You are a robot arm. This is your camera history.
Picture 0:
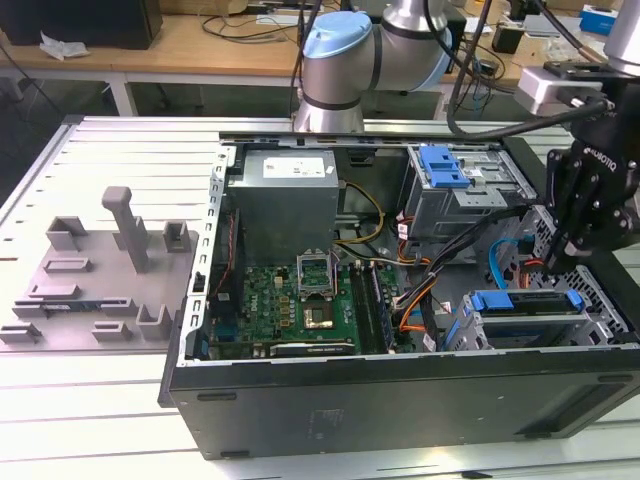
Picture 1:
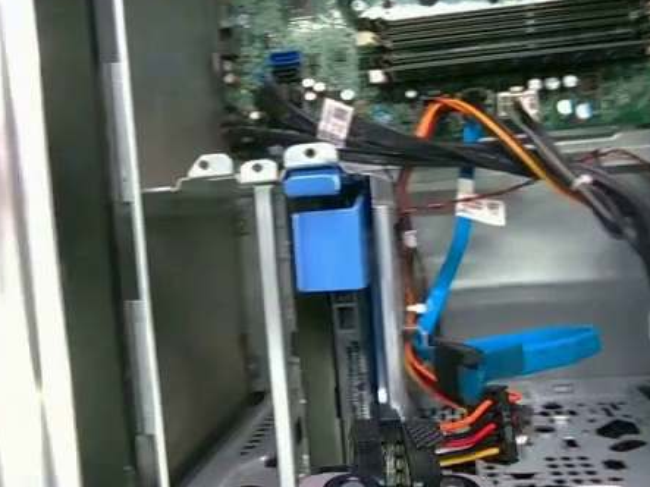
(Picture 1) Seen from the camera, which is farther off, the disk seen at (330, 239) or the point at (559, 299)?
The point at (559, 299)
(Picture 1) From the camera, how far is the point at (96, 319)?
0.19 m
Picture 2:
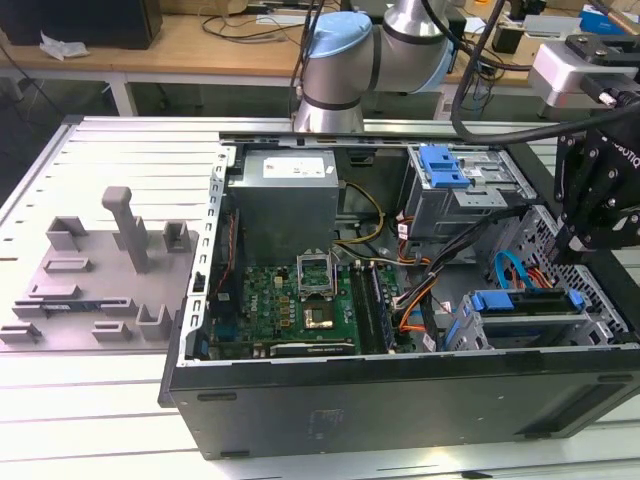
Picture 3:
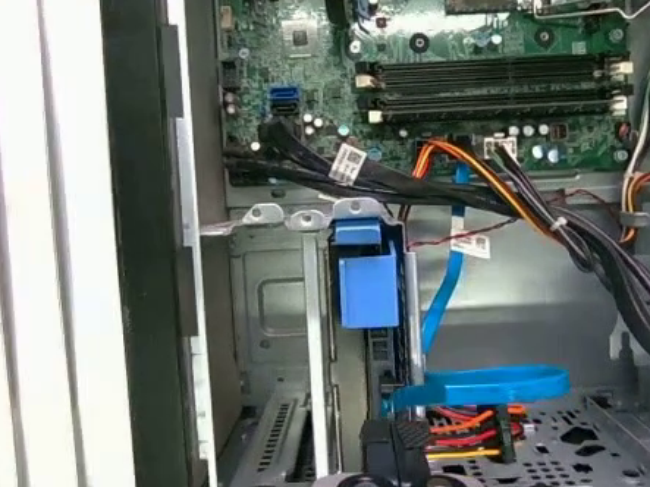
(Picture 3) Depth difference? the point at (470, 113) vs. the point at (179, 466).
0.12 m
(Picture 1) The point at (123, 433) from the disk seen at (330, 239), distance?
0.09 m
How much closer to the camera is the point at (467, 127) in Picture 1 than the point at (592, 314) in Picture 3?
0.09 m
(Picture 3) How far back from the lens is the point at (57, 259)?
0.39 m
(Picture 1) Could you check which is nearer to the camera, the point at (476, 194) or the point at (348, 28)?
The point at (476, 194)
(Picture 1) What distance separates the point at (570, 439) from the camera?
0.27 m
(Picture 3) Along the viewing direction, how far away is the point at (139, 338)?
0.20 m
